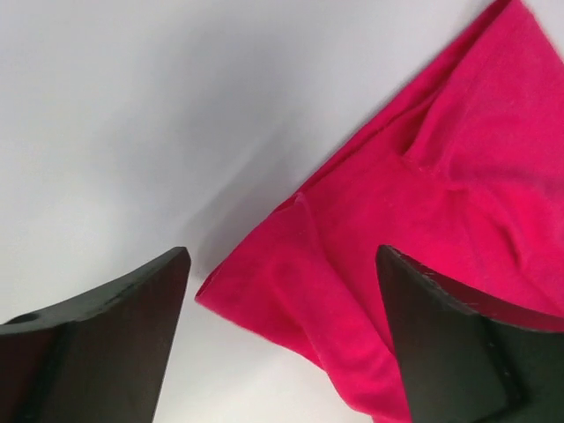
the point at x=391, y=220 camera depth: 20.0 centimeters
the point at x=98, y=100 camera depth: 17.0 centimeters
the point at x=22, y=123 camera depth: 16.6 centimeters
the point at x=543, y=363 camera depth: 5.4 centimeters
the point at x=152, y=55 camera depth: 17.0 centimeters
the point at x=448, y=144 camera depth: 18.2 centimeters
